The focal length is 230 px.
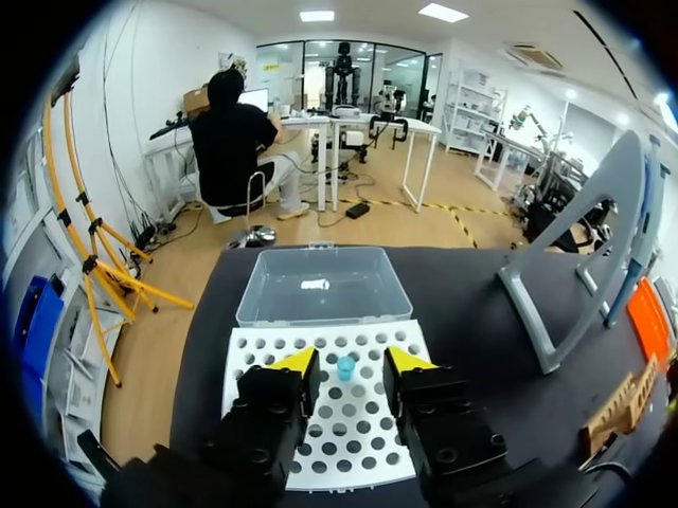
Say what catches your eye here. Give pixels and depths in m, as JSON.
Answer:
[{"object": "white tip box", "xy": [318, 424], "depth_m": 0.099}]

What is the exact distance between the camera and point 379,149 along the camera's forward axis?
3111 mm

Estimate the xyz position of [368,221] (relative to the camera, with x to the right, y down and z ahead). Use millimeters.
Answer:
(137, -333, 1700)

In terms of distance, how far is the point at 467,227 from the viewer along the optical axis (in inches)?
69.82

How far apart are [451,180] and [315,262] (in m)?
2.828

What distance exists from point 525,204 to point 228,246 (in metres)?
3.134

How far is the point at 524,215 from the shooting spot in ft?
6.793

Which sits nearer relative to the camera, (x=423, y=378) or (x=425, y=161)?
(x=423, y=378)

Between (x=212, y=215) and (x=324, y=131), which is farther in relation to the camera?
(x=212, y=215)

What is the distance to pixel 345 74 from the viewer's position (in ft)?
6.415

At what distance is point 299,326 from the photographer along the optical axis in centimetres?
14.5

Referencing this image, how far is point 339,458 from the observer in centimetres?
8.4

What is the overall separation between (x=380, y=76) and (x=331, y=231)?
4.700 m

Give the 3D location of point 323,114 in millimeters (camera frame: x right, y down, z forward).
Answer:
(-188, -1060, 1320)

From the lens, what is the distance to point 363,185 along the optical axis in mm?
2140

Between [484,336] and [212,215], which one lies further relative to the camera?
[212,215]

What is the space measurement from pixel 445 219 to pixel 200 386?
1.993 metres

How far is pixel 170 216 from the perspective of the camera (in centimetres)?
158.8
